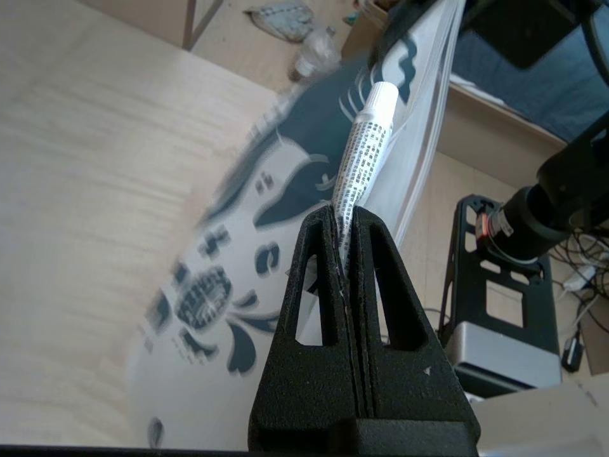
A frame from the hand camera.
Question: Which of these is closer to the viewer: point (143, 37) or point (158, 157)? Tell me briefly.
Answer: Between point (158, 157) and point (143, 37), the nearer to the camera turns out to be point (158, 157).

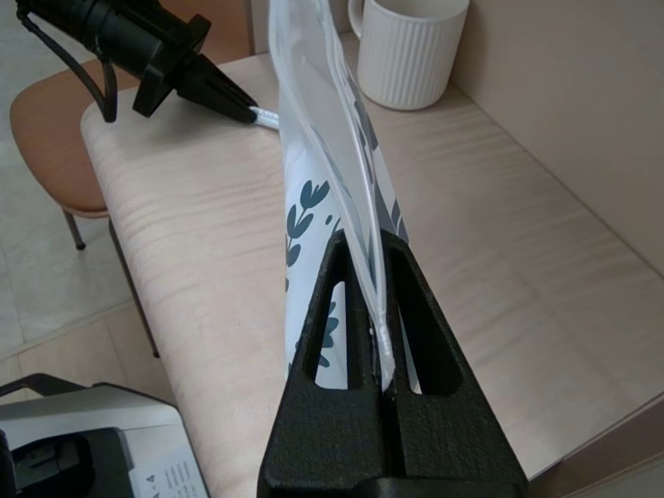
Question: Which of these is closer to the viewer: point (141, 275) or point (16, 55)? Tell me briefly.
Answer: Between point (16, 55) and point (141, 275), the nearer to the camera turns out to be point (141, 275).

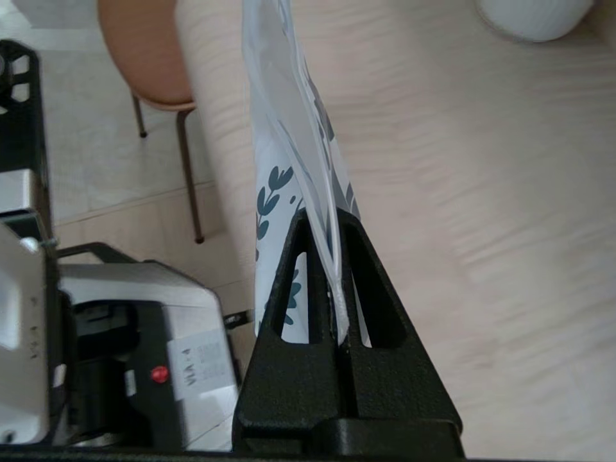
Question: Which of these is closer to the viewer: point (39, 84) or point (141, 142)? Tell me briefly.
Answer: Between point (141, 142) and point (39, 84), the nearer to the camera turns out to be point (39, 84).

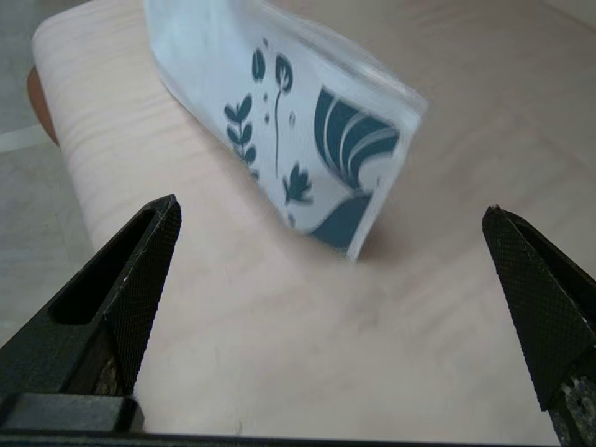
Question: Which of these is closer to the viewer: point (170, 408) or point (108, 225)? Tell me briefly.
Answer: Between point (108, 225) and point (170, 408), the nearer to the camera turns out to be point (170, 408).

